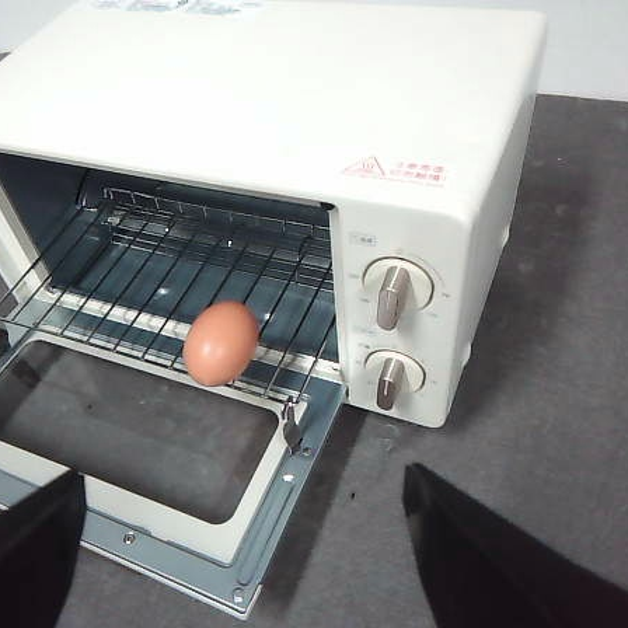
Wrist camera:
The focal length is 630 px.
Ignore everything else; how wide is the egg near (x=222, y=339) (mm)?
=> That'd be about 44 millimetres.
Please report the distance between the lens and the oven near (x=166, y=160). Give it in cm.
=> About 34.7 centimetres from the camera.
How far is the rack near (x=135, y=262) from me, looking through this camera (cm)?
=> That's 58.3 centimetres.
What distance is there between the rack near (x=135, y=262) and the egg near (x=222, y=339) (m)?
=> About 0.212 metres.
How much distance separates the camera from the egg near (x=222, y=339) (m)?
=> Around 0.403 metres.
